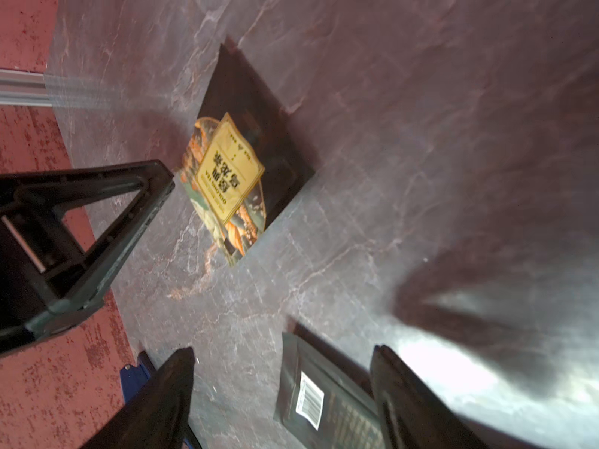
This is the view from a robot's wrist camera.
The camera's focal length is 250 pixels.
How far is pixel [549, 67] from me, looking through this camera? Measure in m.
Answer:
Looks like 0.070 m.
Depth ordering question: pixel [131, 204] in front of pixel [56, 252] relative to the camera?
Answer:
no
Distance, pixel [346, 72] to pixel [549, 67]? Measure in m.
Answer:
Straight line: 0.057 m.
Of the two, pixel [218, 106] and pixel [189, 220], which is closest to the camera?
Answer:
Pixel [218, 106], it seems.
